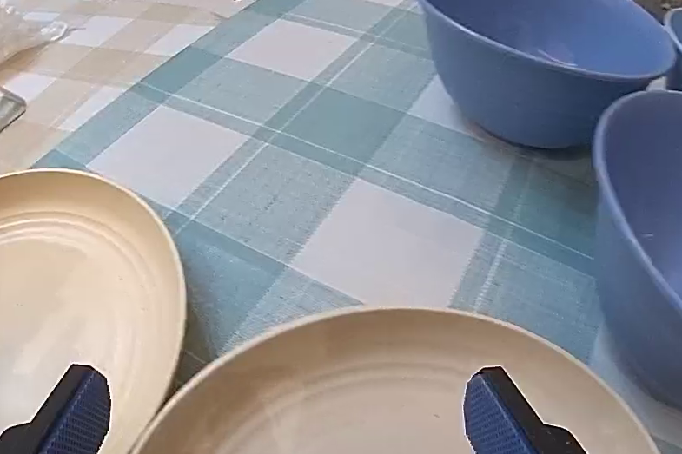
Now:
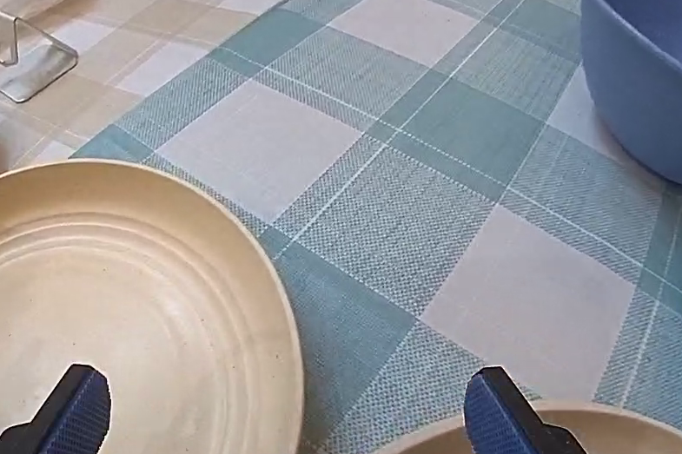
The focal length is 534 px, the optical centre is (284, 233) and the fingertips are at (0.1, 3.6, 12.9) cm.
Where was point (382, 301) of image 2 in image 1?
[259, 256]
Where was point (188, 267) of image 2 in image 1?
[110, 244]
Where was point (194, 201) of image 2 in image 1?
[115, 194]
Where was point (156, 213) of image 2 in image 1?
[87, 207]
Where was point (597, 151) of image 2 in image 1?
[454, 130]
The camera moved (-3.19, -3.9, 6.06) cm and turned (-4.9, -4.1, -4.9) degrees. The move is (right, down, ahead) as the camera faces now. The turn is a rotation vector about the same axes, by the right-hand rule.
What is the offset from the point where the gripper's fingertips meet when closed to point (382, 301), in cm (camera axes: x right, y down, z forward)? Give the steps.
In image 1: (259, 256)
Lens distortion: small
With the camera's turn undone = (259, 256) rotated by (4.9, 4.1, 4.9) degrees = (297, 210)
Parallax in y = 210 - 301 = -91 px
Pixels from centre = 210 - 233 = -23 px
Depth = (focal length × move down - pixels from centre × move ahead) / parallax = (534 × (-3.9) - (-23) × 6.06) / (-91) = (-2082.6 - (-139.38)) / (-91) = -1943.22 / (-91) = 21.4 cm
Right of the camera = (x - centre x) × depth / focal length = (382 - 284) × 21.4 / 534 = 3.9 cm
Down from the camera = (y - centre y) × depth / focal length = (301 - 233) × 21.4 / 534 = 2.7 cm
From the fingertips = (right, down, depth) - fingertips = (3.9, 2.7, 21.4) - (0.1, 3.6, 12.9) = (3.8, -0.9, 8.5) cm
Between the fingers? no
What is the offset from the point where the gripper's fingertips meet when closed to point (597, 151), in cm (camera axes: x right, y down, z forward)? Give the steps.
In image 1: (454, 130)
Lens distortion: too large to triangulate
Estimated depth ≈ 25.2 cm
Right of the camera ≈ 17.0 cm
Down from the camera ≈ -4.5 cm
From the fingertips = (right, down, depth) - fingertips = (17.0, -4.5, 25.2) - (0.1, 3.6, 12.9) = (16.9, -8.1, 12.3) cm
Between the fingers? no
